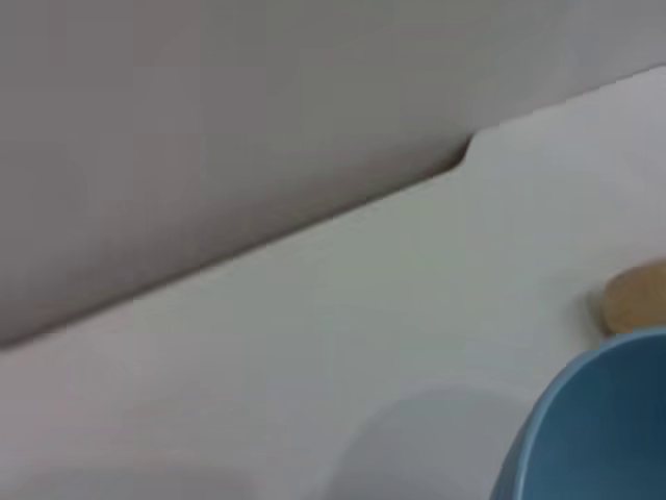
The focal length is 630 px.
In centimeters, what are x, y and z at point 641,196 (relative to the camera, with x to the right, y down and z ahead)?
(23.0, -4.1, 46.7)

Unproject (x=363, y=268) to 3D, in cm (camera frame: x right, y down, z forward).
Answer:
(2.1, 0.9, 35.9)

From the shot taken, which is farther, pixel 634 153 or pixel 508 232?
pixel 634 153

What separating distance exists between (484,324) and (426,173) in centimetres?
16.7

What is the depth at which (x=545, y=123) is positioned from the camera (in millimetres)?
510

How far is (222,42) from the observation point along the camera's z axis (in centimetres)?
28.4

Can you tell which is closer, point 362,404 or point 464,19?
point 362,404

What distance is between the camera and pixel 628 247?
0.423m

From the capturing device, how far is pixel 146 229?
0.338 m

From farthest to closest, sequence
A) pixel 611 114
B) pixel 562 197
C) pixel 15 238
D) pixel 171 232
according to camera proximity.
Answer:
pixel 611 114 → pixel 562 197 → pixel 171 232 → pixel 15 238

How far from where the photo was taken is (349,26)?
1.071 feet

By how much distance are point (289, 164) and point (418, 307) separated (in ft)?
0.371

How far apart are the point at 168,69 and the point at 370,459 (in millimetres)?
193

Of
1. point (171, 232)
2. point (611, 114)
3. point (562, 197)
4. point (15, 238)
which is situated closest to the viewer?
point (15, 238)

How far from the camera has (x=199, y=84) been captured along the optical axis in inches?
11.55

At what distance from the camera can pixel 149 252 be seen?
0.351 metres

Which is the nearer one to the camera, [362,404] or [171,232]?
[362,404]

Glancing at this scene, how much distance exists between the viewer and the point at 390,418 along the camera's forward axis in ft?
0.976

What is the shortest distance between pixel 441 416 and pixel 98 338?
0.541 feet

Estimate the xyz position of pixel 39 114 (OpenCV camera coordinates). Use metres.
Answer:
(-0.114, -0.055, 0.255)

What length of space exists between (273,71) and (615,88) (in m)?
0.394

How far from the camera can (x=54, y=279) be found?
32.2cm

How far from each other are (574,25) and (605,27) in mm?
49
